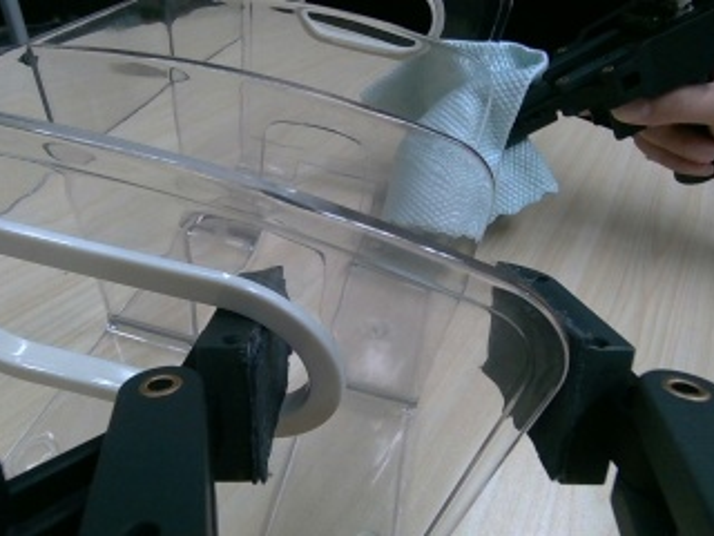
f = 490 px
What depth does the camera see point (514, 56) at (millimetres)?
270 millimetres
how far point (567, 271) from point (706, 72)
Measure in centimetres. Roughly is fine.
12 centimetres
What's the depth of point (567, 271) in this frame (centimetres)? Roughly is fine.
30 centimetres
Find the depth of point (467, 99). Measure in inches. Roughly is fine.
11 inches
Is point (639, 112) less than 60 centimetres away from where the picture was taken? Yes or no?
Yes
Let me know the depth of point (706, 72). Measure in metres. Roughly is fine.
0.24 metres
